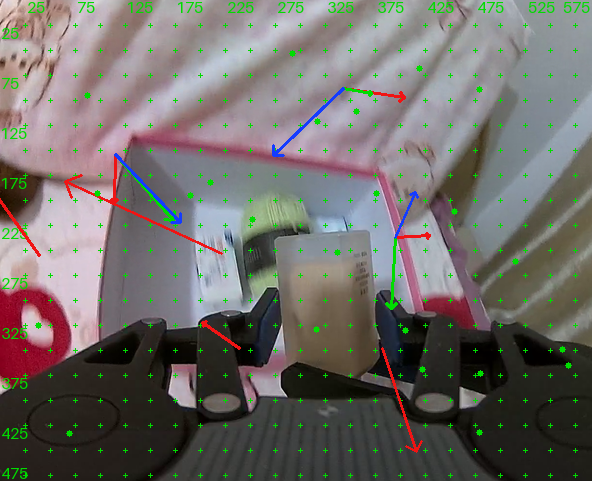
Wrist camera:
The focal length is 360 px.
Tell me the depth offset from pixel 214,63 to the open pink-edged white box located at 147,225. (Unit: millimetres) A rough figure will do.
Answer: 80
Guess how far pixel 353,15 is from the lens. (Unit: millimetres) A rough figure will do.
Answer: 308
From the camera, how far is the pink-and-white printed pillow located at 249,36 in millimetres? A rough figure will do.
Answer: 306
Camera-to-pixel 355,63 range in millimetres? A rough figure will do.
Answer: 345
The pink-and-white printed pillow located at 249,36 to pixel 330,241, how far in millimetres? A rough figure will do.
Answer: 256
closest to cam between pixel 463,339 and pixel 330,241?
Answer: pixel 463,339
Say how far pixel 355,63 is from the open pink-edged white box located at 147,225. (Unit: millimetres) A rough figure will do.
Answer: 291
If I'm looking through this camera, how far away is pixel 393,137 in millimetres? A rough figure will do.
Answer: 418
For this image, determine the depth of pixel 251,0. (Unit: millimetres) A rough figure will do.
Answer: 283
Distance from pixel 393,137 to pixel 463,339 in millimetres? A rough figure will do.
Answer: 366
